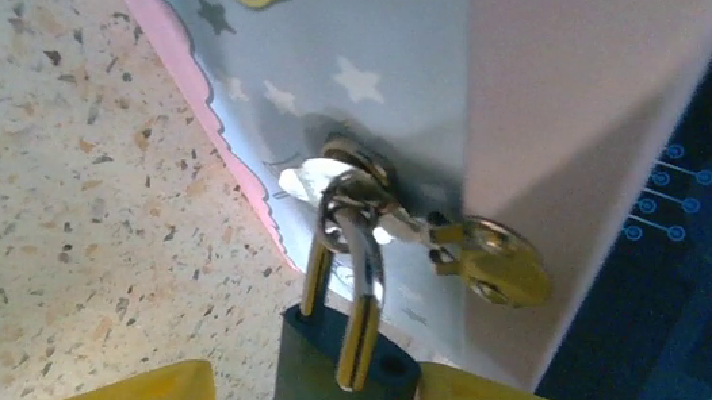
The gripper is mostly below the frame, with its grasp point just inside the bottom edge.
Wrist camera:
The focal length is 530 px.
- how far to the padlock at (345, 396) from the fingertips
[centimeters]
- 1.1 cm.
